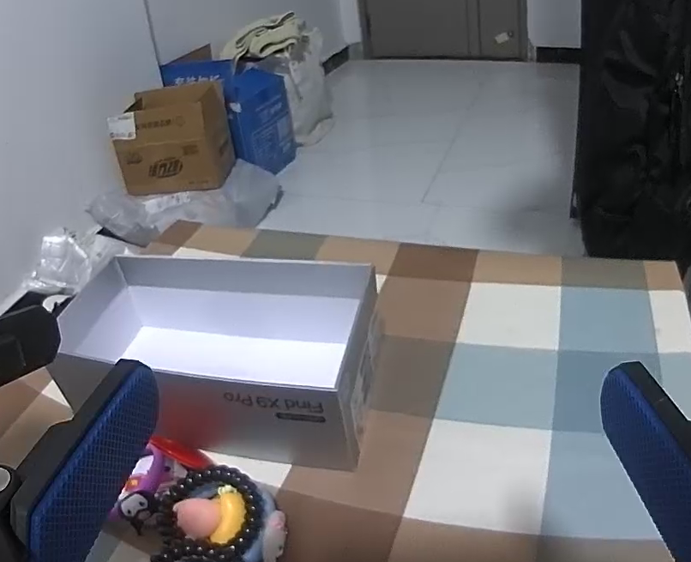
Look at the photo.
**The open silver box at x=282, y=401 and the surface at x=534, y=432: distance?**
12.9 cm.

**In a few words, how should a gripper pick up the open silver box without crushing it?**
Gently pinch one side wall

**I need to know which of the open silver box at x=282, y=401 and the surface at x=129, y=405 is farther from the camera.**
The open silver box at x=282, y=401.

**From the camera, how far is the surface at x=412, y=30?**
236.9 cm.

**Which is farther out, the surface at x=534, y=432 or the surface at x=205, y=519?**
The surface at x=534, y=432.

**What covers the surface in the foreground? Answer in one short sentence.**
It is covered by a checked cloth in brown, white and blue-grey.

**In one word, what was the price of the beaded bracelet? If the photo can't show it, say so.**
Unknown

